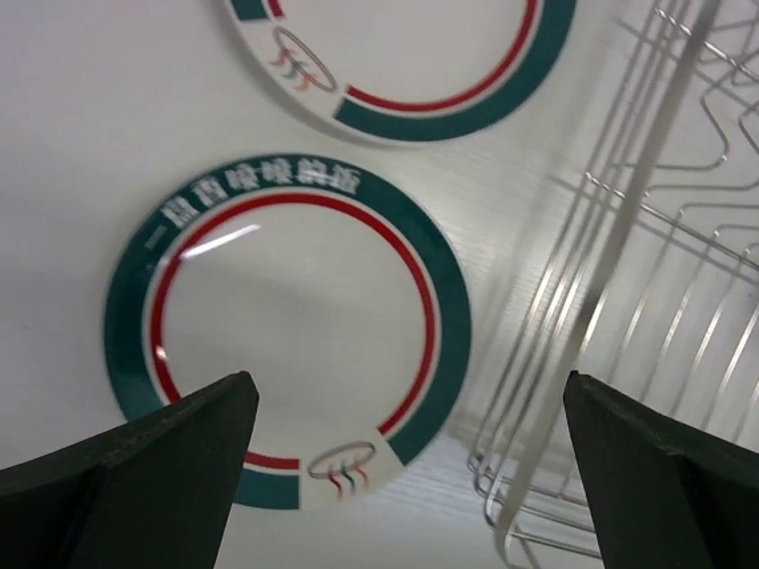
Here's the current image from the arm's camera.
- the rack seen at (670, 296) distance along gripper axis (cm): 16.6
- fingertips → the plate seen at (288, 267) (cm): 17.1
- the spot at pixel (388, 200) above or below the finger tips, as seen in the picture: above
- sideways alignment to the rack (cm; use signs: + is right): +17.7
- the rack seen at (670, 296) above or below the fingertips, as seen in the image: above
